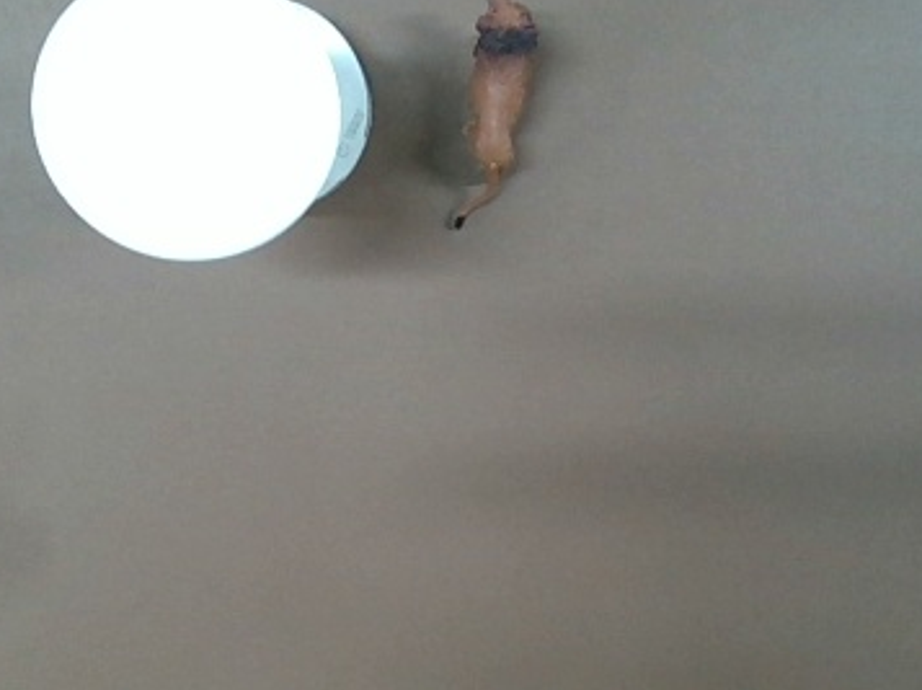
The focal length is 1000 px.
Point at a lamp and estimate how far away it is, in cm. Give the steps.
Position in the image: (202, 104)
Edge pixels: (81, 216), (295, 2)
Span in pixels = √((295 − 81)² + (216 − 2)²) = 303 px
Actual span ≈ 11.4 cm
Depth = focal length × actual span / span in pixels = 1000 × 11.4 / 303 = 37.6 cm
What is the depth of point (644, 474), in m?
0.638
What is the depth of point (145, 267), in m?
0.619
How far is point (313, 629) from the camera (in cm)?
67.0
